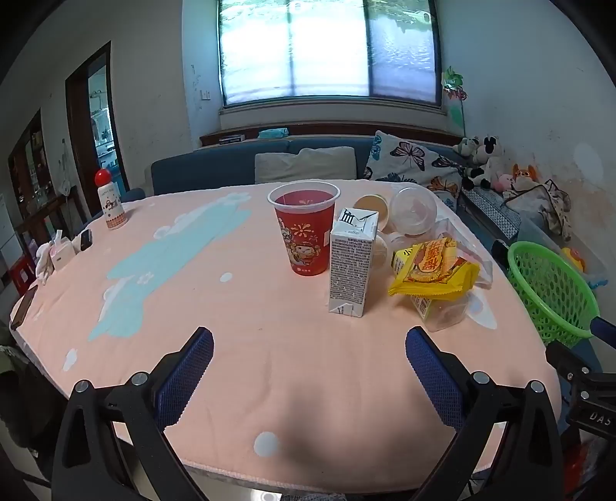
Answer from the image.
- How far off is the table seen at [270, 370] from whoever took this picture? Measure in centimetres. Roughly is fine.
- 22 centimetres
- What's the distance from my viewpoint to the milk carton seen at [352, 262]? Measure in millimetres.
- 226 millimetres
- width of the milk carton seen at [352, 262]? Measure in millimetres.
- 40 millimetres
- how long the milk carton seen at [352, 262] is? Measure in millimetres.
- 121 millimetres
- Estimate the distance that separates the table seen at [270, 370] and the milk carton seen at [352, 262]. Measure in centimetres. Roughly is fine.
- 14 centimetres
